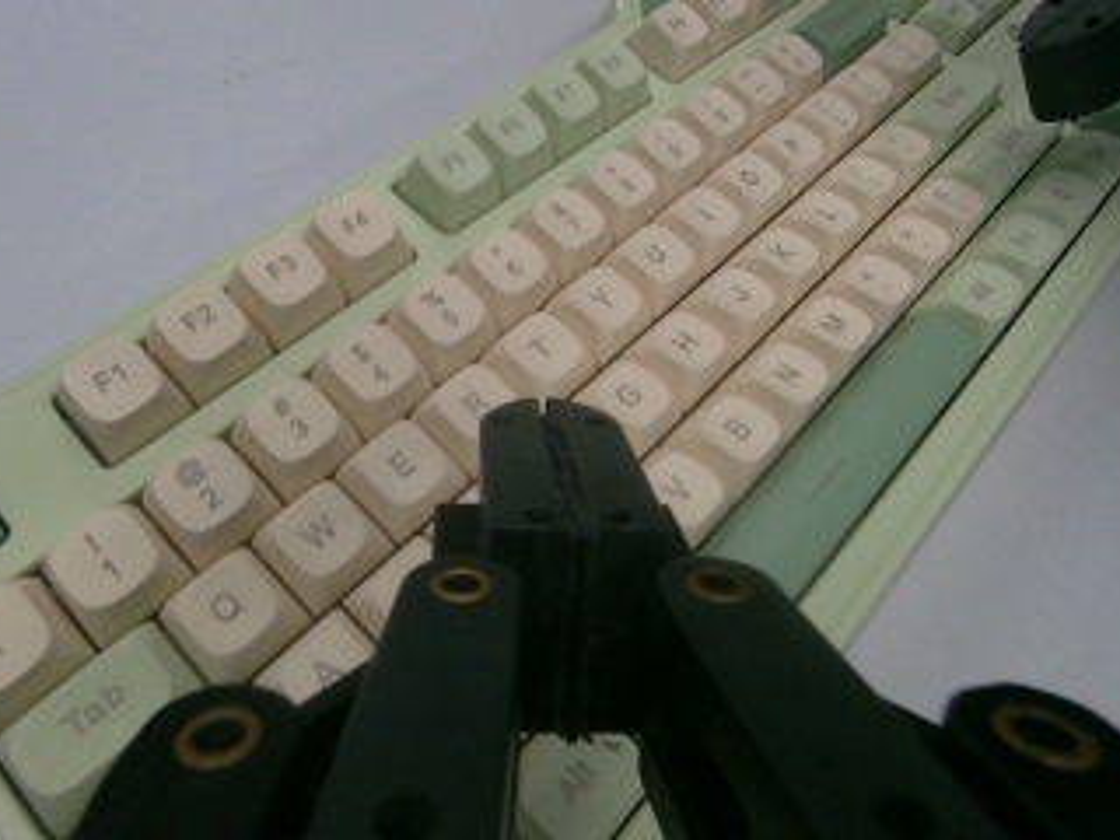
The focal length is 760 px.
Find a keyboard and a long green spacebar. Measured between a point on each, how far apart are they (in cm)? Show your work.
Keyboard: pixel (757, 236), depth ≈ 18.0 cm
Long green spacebar: pixel (789, 523), depth ≈ 13.8 cm
Offset across the image ≈ 6.3 cm
Depth offset = 18.0 − 13.8 = 4.2 cm
Straight-line distance = √(offset across the image² + depth offset²) = √(6.3² + 4.2²) = 7.6 cm
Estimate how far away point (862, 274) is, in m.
0.171
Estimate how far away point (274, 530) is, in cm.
12.9
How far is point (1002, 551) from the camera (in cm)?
16.6
